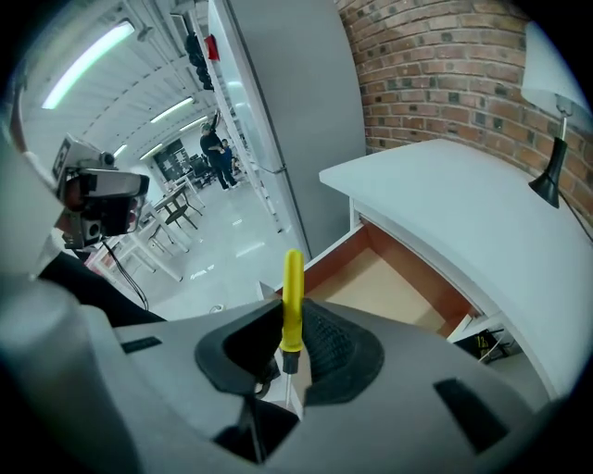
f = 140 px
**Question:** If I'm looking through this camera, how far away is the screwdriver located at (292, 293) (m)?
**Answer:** Roughly 0.112 m.

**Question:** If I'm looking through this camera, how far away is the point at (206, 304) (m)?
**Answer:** Roughly 0.934 m.

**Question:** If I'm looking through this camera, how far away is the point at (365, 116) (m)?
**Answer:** Roughly 0.608 m.

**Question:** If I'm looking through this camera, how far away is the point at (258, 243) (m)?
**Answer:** Roughly 1.356 m.

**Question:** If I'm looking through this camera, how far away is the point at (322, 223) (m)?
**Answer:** Roughly 0.842 m.

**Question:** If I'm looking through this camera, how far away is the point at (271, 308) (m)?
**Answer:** Roughly 0.092 m.

